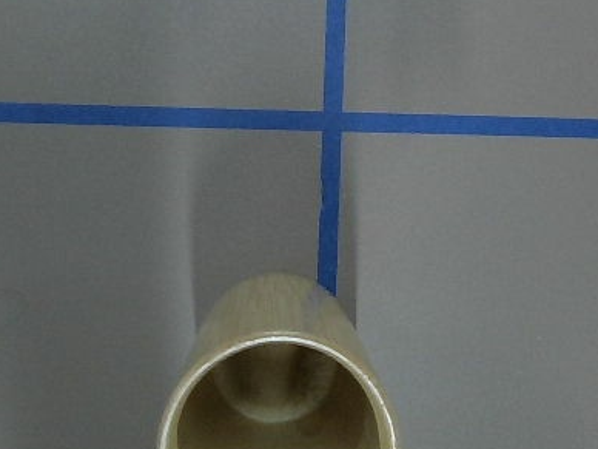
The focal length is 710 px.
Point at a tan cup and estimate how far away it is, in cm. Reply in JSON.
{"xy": [279, 442], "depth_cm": 33.1}
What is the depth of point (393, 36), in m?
0.363
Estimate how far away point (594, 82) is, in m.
0.367
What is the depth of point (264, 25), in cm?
36.1
